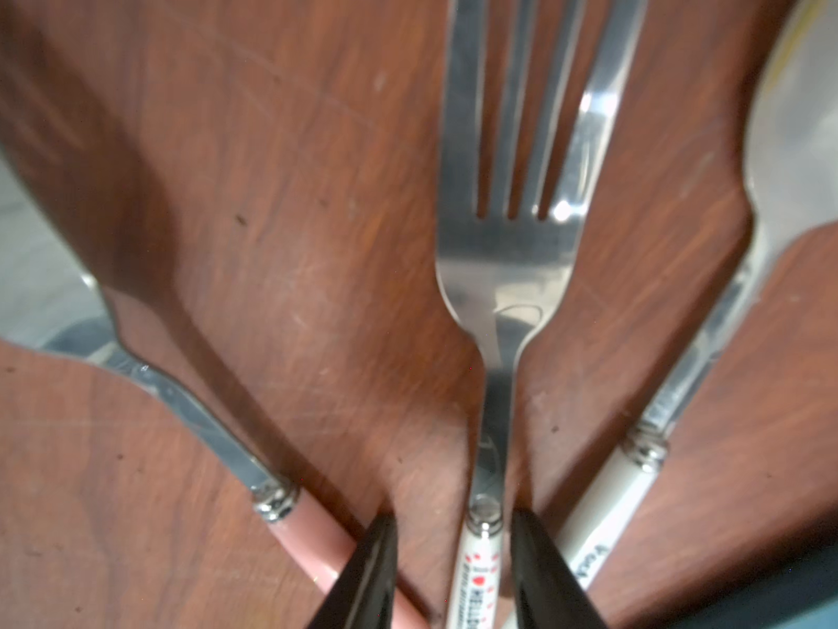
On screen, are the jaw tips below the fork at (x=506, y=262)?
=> Yes
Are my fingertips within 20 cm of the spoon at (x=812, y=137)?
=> Yes
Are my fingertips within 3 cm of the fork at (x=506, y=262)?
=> No
